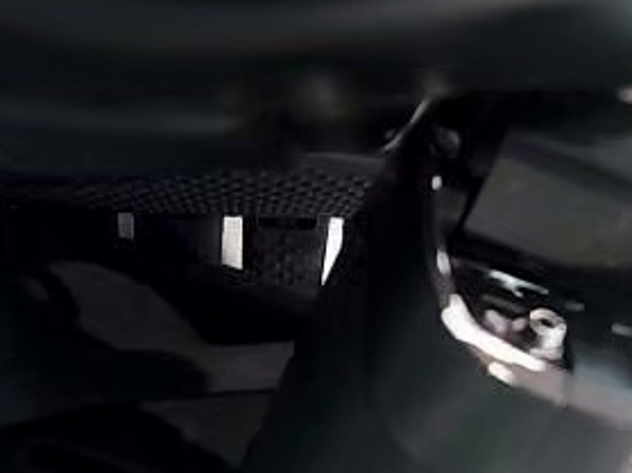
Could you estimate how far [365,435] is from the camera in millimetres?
58

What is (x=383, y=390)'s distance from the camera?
2.22 inches

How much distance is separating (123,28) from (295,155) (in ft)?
0.071

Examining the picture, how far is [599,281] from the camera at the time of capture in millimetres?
65

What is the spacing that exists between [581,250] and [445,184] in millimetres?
13

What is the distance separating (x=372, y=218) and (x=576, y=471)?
2.8cm

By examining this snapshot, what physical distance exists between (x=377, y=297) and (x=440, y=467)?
15 mm

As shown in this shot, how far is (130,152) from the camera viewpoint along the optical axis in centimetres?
6.5

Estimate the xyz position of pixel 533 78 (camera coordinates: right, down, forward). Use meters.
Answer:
(0.016, -0.012, 0.057)

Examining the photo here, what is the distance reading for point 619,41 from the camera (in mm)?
54

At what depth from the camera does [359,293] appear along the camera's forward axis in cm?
6.1

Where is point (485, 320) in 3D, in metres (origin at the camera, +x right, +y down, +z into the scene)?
(0.014, 0.007, 0.058)

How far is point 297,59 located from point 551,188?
24 mm

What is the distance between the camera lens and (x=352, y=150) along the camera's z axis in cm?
7.0

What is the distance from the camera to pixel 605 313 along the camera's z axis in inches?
2.55

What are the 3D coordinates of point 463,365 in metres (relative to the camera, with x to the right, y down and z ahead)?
(0.011, 0.010, 0.052)

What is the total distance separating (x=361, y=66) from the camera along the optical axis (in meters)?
0.055
